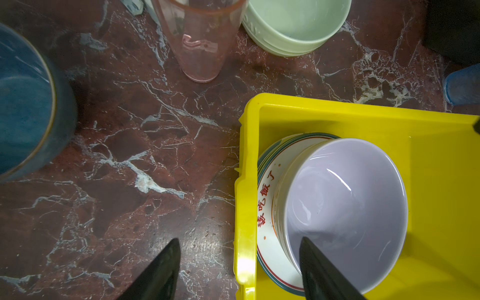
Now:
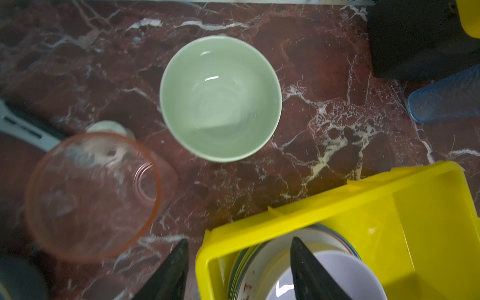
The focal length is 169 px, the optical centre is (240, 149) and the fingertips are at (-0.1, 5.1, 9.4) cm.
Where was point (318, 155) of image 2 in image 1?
[354, 97]
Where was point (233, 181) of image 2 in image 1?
[271, 89]
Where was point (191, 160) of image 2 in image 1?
[236, 52]
